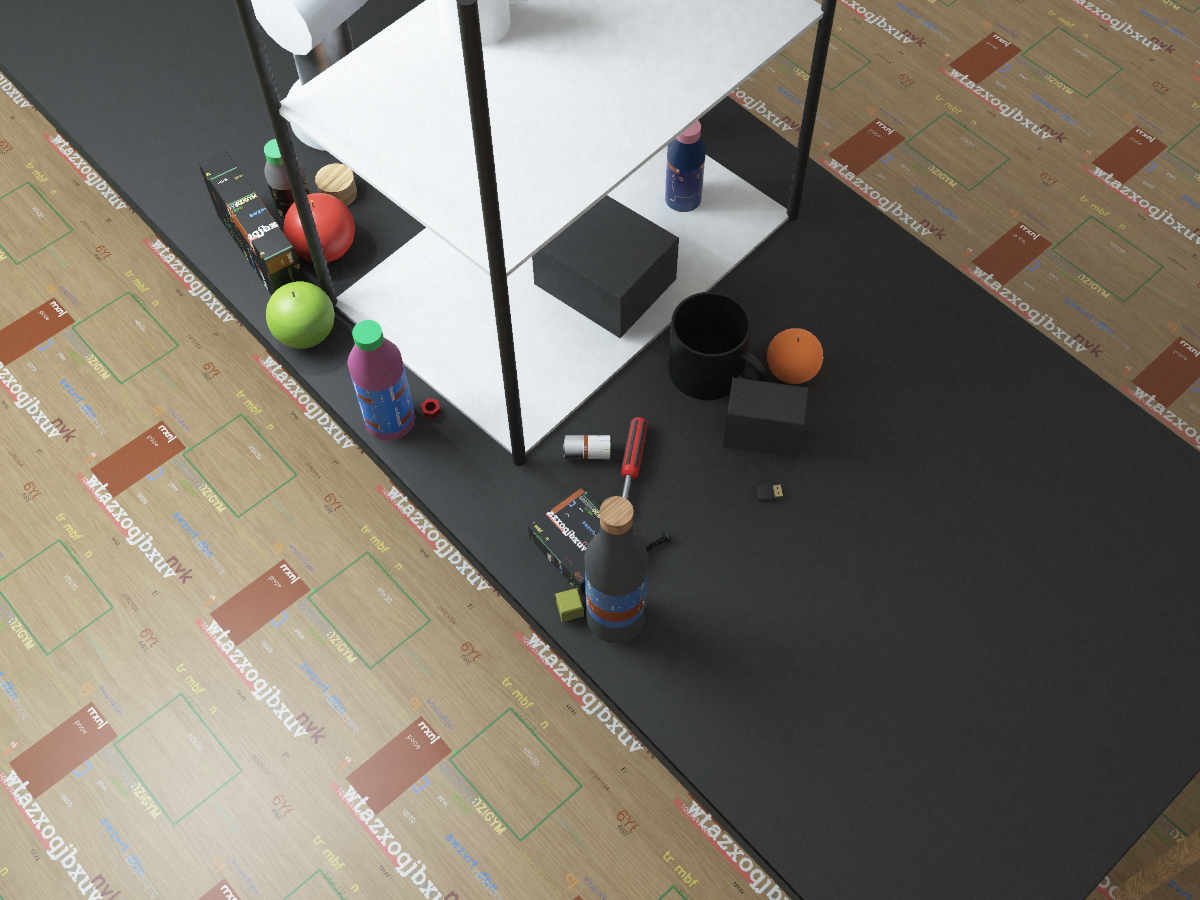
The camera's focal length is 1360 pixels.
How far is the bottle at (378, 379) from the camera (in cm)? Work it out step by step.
Physical size ≈ 5.5 cm
Edges: (354, 386), (405, 373)
Size in the image = √((405 − 354)² + (386 − 373)²) = 53 px
Depth = focal length × physical size / size in the image = 1360 × 5.5 / 53 = 141.1 cm
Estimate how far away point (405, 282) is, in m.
1.618
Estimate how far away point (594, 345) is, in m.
1.570
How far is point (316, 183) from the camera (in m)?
1.668
